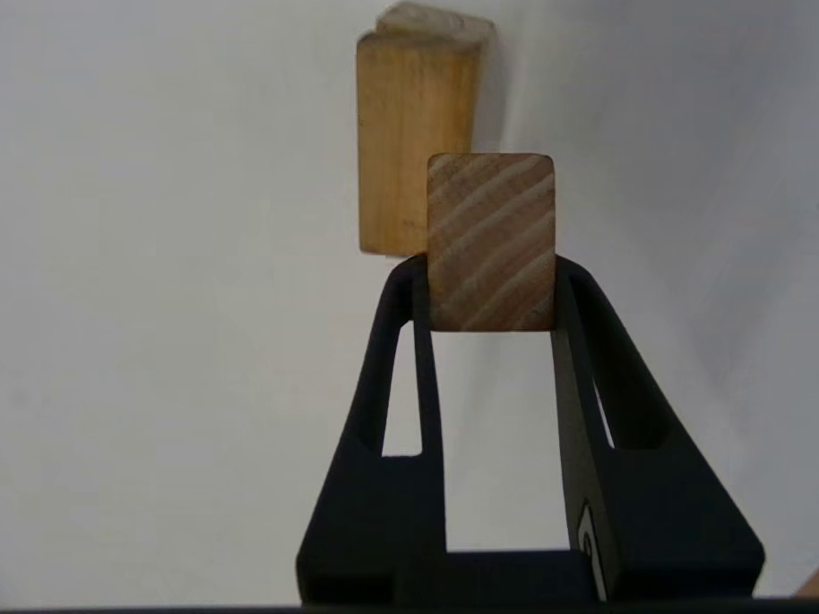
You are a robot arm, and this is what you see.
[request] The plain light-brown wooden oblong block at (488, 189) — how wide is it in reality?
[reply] 0.9 inches
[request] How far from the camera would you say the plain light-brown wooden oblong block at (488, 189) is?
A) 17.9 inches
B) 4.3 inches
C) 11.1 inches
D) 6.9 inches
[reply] B) 4.3 inches
